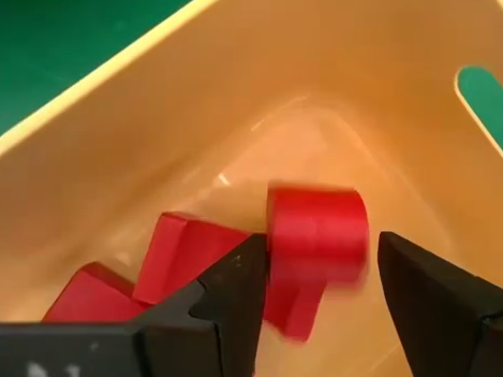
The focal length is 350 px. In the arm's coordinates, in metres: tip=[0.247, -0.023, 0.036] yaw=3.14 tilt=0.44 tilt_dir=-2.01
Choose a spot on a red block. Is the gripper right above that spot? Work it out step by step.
Red block: pixel (95, 300)
Where the gripper would land: (320, 251)
Error right in the picture ≈ -0.070 m
Error up in the picture ≈ -0.015 m
Picture right, in the arm's axes = (cos(yaw), sin(yaw)) = (cos(3.14), sin(3.14)) = (-1.000, 0.002)
Picture up, in the arm's axes = (-sin(yaw), cos(yaw)) = (-0.002, -1.000)
Move = error right * picture right + error up * picture up = -0.070 * (-1.000, 0.002) + (-0.015) * (-0.002, -1.000) = (0.070, 0.015) m
Goal = tip + move = (0.247, -0.023) + (0.070, 0.015) = (0.317, -0.008) m
Distance to move = sqrt(0.070^2 + 0.015^2) = 0.072 m
Lined up (within 0.02 m)? 0.072 >= 0.02, so no
